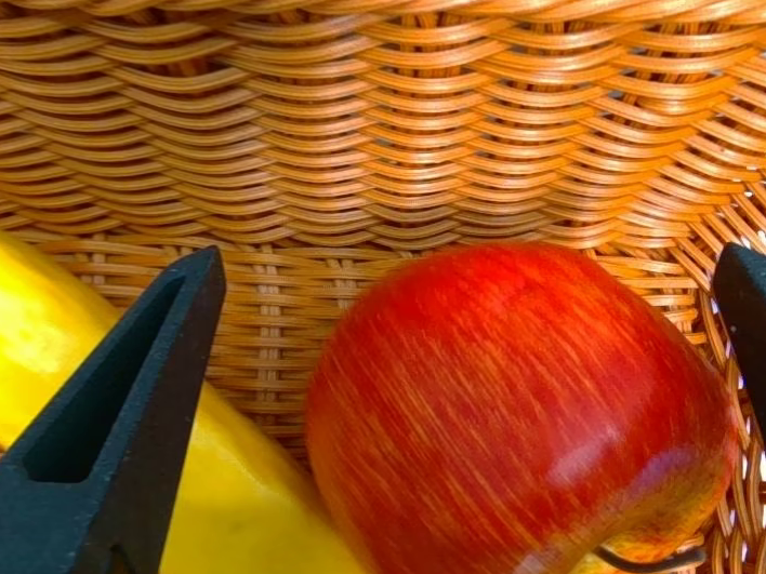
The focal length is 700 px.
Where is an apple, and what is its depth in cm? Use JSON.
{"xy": [523, 425], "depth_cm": 11.6}
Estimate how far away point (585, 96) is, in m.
0.144
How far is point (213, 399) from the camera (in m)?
0.156
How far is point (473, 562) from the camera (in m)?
0.117
